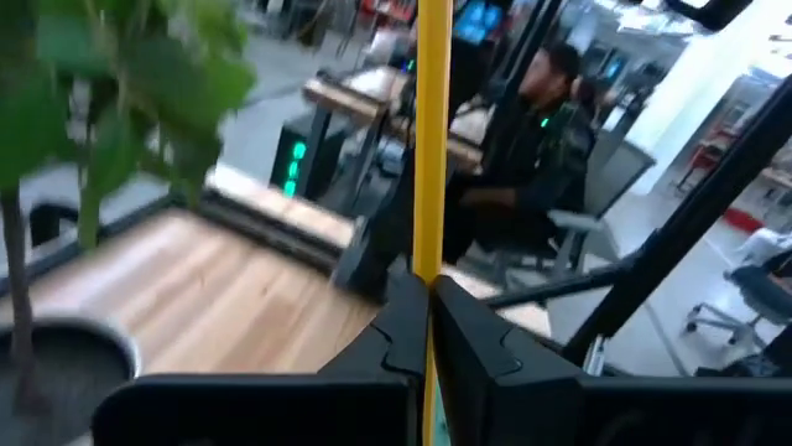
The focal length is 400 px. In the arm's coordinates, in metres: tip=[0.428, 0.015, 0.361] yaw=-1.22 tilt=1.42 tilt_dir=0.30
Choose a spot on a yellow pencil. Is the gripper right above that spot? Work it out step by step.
Yellow pencil: at (432, 124)
Spot straight below the gripper: below the picture
Offset right in the picture ≈ -0.017 m
Offset up in the picture ≈ 0.007 m
Picture right, in the arm's axes = (cos(yaw), sin(yaw)) = (cos(-1.22), sin(-1.22)) = (0.344, -0.939)
Picture up, in the arm's axes = (-sin(yaw), cos(yaw)) = (0.939, 0.344)
Move = offset right × picture right + offset up × picture up = -0.017 × (0.344, -0.939) + 0.007 × (0.939, 0.344) = (0.001, 0.018) m
Goal = tip + move = (0.428, 0.015) + (0.001, 0.018) = (0.429, 0.033) m
Distance to move = √(0.001² + 0.018²) = 0.018 m
Lined up (within 0.02 m)? 0.018 < 0.02, so yes
